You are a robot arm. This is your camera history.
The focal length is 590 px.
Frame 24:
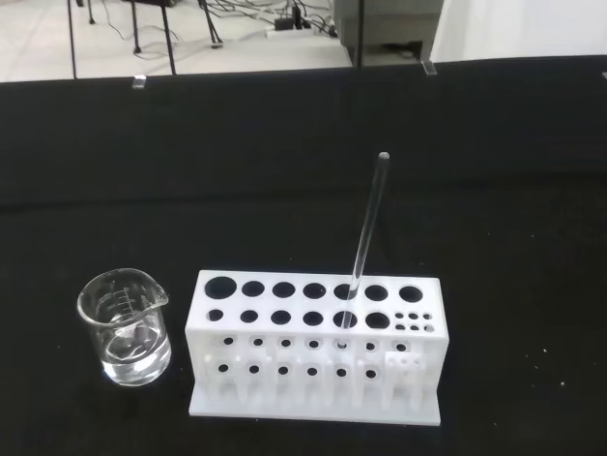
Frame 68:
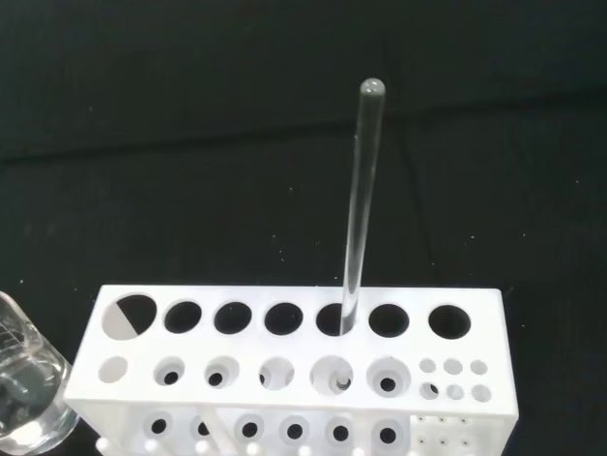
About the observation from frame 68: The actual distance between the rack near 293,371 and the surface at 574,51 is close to 45.9 cm.
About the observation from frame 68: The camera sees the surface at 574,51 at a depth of 58.2 cm.
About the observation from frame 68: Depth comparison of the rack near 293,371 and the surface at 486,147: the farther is the surface at 486,147.
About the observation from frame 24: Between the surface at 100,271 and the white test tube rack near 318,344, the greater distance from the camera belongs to the surface at 100,271.
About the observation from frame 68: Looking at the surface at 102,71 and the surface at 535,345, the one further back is the surface at 102,71.
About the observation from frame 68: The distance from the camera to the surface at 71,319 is 44.7 cm.
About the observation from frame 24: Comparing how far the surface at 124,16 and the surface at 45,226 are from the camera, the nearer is the surface at 45,226.
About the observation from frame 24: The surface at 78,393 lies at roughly 57.1 cm from the camera.
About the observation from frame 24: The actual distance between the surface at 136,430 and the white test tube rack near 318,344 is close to 18.4 cm.
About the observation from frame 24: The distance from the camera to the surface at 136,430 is 54.1 cm.
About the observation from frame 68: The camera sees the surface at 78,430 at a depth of 39.0 cm.
